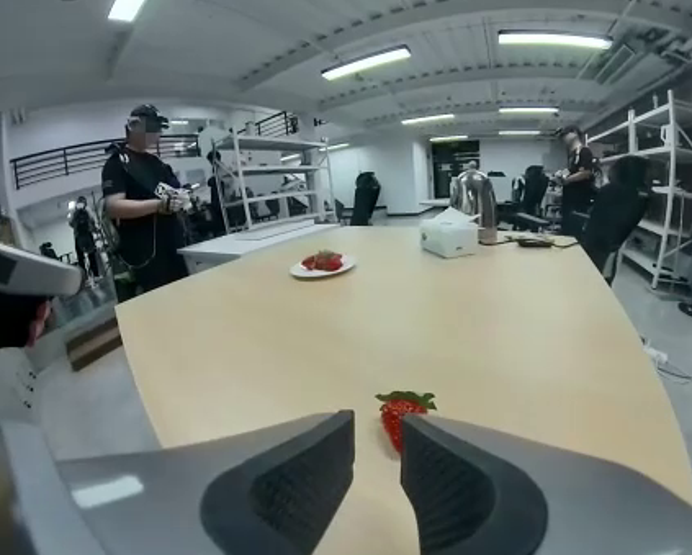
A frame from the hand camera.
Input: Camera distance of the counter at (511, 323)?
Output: Approx. 264 millimetres
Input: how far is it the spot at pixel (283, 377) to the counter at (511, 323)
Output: Approx. 277 millimetres
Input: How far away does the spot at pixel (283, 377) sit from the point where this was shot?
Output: Approx. 244 millimetres
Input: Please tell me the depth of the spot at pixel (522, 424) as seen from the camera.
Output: Approx. 137 millimetres
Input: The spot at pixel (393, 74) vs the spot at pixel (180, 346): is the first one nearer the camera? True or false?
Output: False
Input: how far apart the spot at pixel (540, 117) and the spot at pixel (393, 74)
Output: Approx. 3555 millimetres
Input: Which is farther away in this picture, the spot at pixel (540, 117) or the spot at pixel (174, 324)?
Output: The spot at pixel (540, 117)
